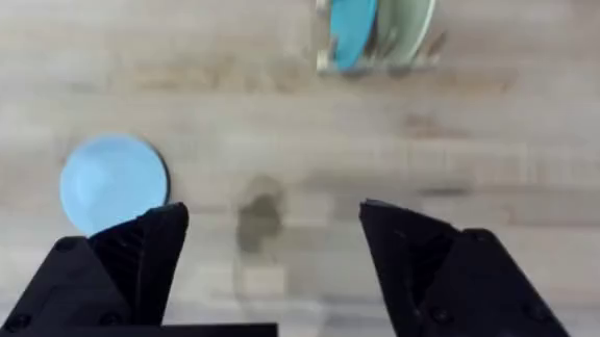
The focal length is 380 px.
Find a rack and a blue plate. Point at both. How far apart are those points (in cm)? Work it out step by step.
Rack: at (376, 65), depth ≈ 39.8 cm
Blue plate: at (113, 184), depth ≈ 40.7 cm
Offset across the image ≈ 30.6 cm
Depth offset = 40.7 − 39.8 = 0.9 cm
Distance = √(offset across the image² + depth offset²) = √(30.6² + 0.9²) = 30.6 cm
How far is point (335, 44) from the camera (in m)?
0.383
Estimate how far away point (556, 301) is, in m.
0.388
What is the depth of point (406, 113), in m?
0.406
